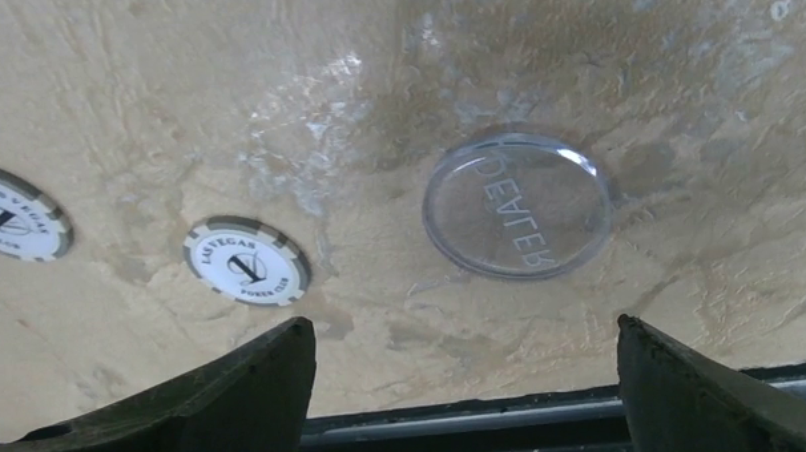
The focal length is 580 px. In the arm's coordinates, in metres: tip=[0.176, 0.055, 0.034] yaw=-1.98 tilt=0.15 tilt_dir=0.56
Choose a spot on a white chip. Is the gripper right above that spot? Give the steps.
White chip: at (244, 258)
Going straight down, the gripper lands at: (478, 253)
Error right in the picture: about -0.075 m
Error up in the picture: about -0.008 m
Picture right, in the arm's axes = (cos(yaw), sin(yaw)) = (cos(-1.98), sin(-1.98)) = (-0.398, -0.917)
Picture up, in the arm's axes = (-sin(yaw), cos(yaw)) = (0.917, -0.398)
Move = error right * picture right + error up * picture up = -0.075 * (-0.398, -0.917) + (-0.008) * (0.917, -0.398) = (0.023, 0.072) m
New position = tip + move = (0.176, 0.055) + (0.023, 0.072) = (0.199, 0.127) m
Length of the move = sqrt(0.023^2 + 0.072^2) = 0.076 m
Lined up (within 0.02 m)? 0.076 >= 0.02, so no
